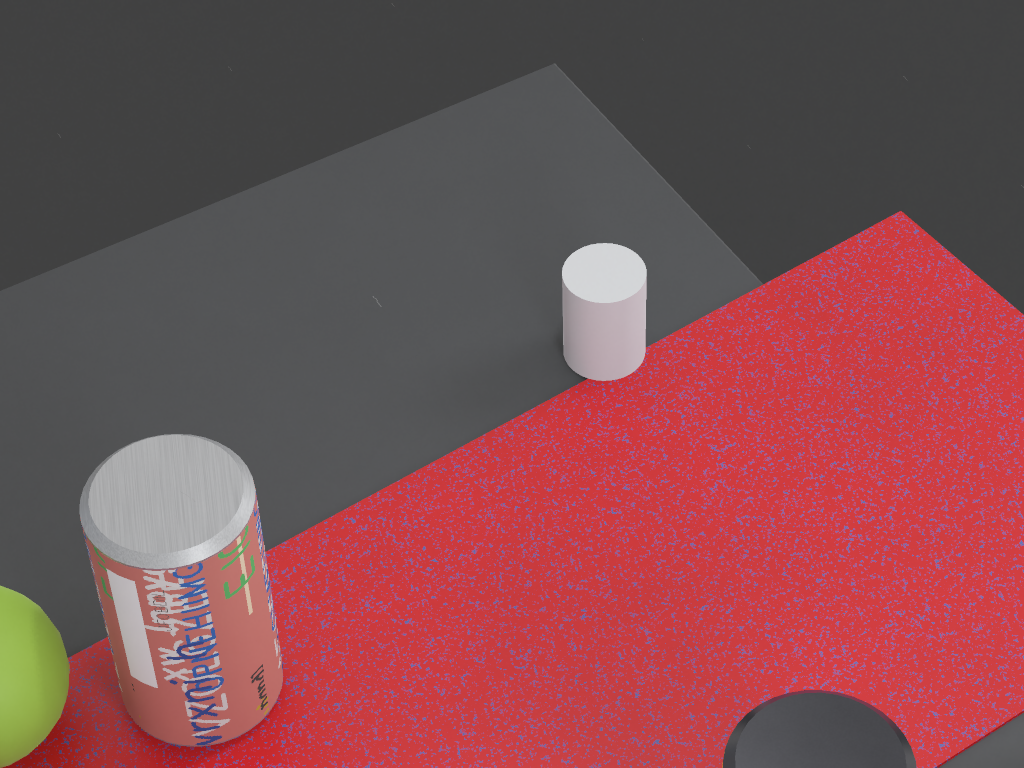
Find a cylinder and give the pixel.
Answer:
[604, 311]

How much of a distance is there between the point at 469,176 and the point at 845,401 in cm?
22.9

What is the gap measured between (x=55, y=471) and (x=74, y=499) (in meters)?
0.019

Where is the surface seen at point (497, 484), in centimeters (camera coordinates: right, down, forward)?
(-0.6, 4.4, 111.9)

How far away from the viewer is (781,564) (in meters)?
1.085

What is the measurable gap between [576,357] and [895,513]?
16.0 centimetres

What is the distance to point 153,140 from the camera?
2.688m

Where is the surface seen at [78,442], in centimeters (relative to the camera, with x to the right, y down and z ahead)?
(-19.3, 2.6, 114.4)

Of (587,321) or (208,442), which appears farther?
(587,321)

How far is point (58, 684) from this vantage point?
3.289ft

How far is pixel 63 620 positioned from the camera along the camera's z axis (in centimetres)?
107.7

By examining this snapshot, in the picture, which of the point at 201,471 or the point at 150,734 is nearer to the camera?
the point at 201,471

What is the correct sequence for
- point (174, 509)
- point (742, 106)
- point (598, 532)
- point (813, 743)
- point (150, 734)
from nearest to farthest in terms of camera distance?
point (813, 743), point (174, 509), point (150, 734), point (598, 532), point (742, 106)

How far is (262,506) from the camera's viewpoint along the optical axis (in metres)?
1.116

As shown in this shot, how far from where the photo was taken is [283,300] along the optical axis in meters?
1.201

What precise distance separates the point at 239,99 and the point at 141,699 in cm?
177.4

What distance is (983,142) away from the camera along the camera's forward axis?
2651 millimetres

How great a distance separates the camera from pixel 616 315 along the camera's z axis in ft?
3.702
